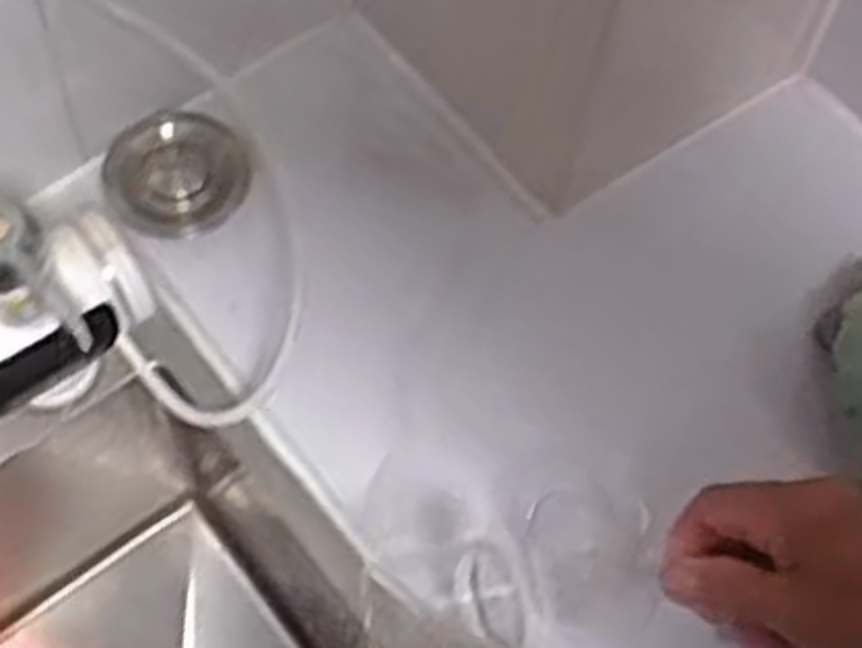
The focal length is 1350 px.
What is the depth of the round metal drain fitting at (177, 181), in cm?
73.6
